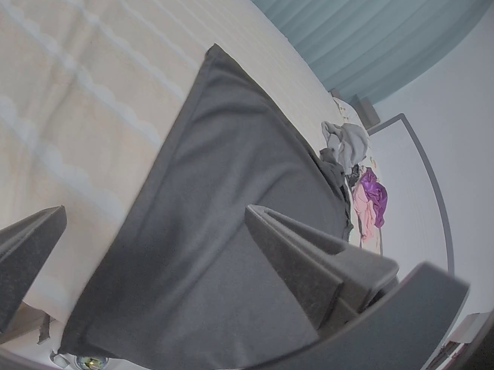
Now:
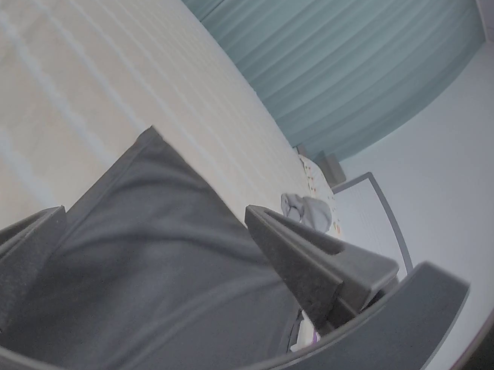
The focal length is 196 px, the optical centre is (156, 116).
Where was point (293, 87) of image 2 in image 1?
[322, 32]
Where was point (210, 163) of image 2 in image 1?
[264, 86]
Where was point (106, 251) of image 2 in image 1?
[220, 128]
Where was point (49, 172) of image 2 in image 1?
[175, 79]
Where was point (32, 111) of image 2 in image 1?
[151, 43]
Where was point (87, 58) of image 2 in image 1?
[166, 10]
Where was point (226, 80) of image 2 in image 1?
[260, 26]
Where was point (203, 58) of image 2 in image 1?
[238, 8]
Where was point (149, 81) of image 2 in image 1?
[209, 25]
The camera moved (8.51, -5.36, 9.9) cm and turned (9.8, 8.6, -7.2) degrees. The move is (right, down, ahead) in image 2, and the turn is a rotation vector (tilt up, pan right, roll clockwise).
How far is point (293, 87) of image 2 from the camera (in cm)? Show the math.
Match in image 1: (322, 32)
Lens distortion: too large to triangulate
Estimated depth ≈ 130.0 cm
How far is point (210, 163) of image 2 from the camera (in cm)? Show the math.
Match in image 1: (264, 86)
Lens distortion: too large to triangulate
Estimated depth ≈ 34.4 cm
